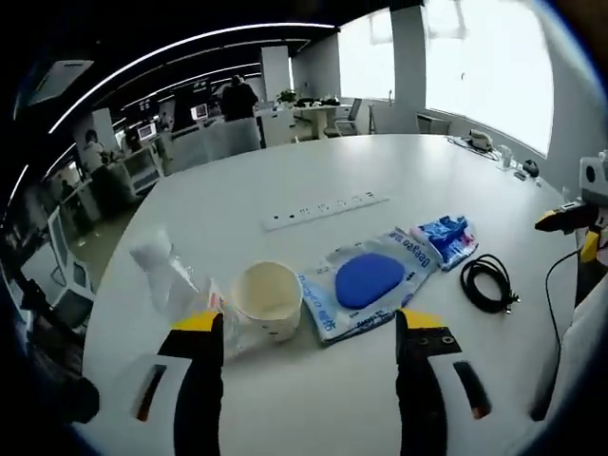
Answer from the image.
(1) How far does the camera sit from the packets near (366, 285) (centimetres)? A rough figure will do.
Solution: 25
(2) How far does the camera sit from point (326, 348) (centimetres)? A rough figure will do.
Solution: 20
(3) How far does the camera sit from point (359, 276) (centimetres)? A rough figure will do.
Solution: 27
(4) How far does the camera sit from point (442, 117) (centimetres)? A rough figure will do.
Solution: 182
(5) How far does the camera sit from point (411, 256) (centimetres)? A rough figure will do.
Solution: 28
(6) How far does the camera sit from point (345, 378) (centimetres)? A rough figure will do.
Solution: 17
